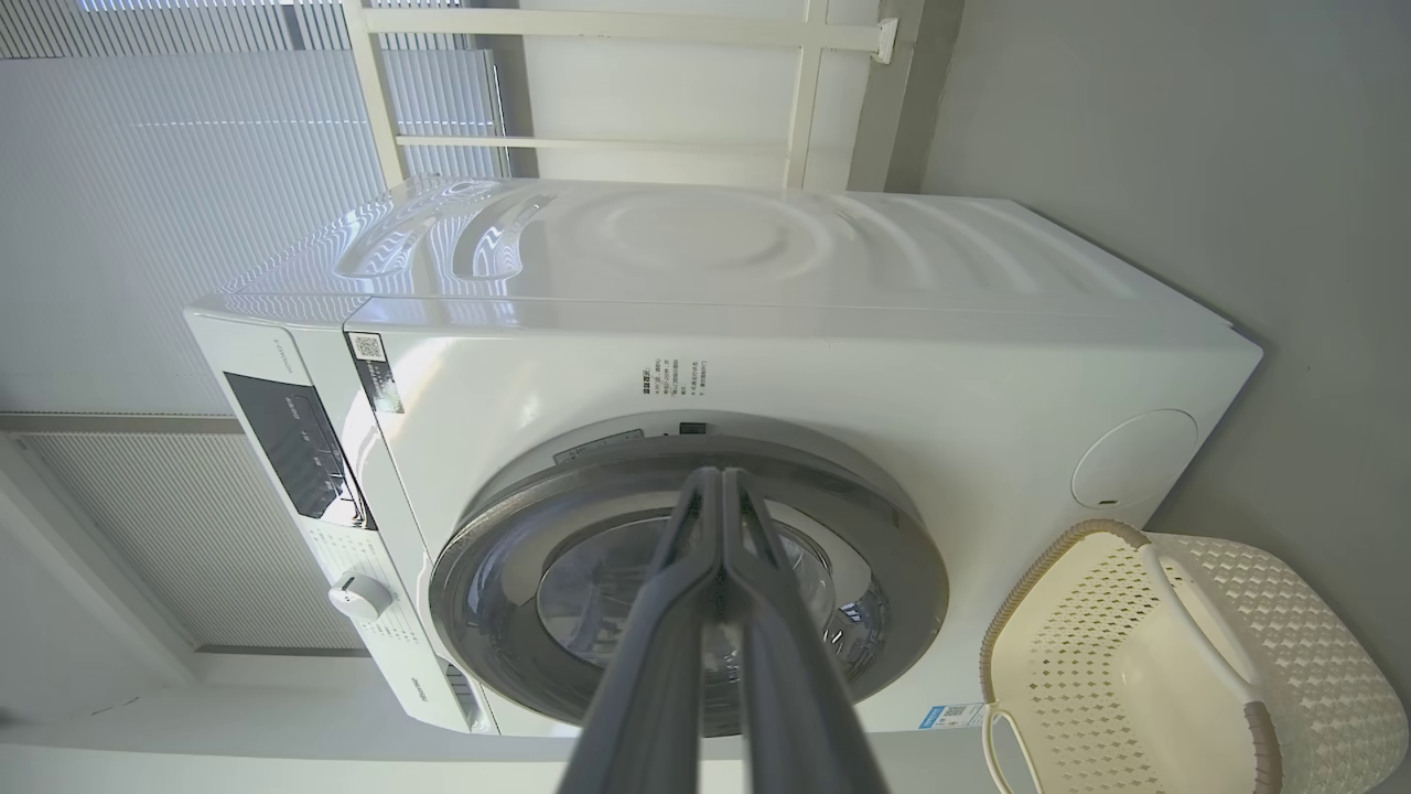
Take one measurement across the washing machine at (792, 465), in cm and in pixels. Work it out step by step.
True size: about 72.8 cm
Opposite edges: (258, 449), (1176, 478)
Size in pixels = sqrt((1176 - 258)^2 + (478 - 449)^2) = 918 px
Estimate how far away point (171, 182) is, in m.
1.044
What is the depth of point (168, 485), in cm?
154.3
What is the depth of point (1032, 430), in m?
0.396
